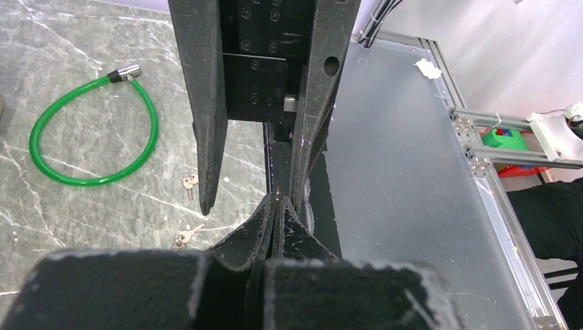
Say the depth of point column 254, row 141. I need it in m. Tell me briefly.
The camera is 0.592 m from point column 254, row 141.

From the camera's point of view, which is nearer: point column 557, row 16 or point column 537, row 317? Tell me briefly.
Pretty sure it's point column 537, row 317.

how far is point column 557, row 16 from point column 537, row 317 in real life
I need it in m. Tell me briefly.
Close to 1.027 m.

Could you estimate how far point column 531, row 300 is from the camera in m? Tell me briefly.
I'd estimate 0.595 m.

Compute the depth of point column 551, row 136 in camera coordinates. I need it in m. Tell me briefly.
Point column 551, row 136 sits about 0.801 m away.

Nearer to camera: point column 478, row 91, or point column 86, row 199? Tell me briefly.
Point column 86, row 199, I think.

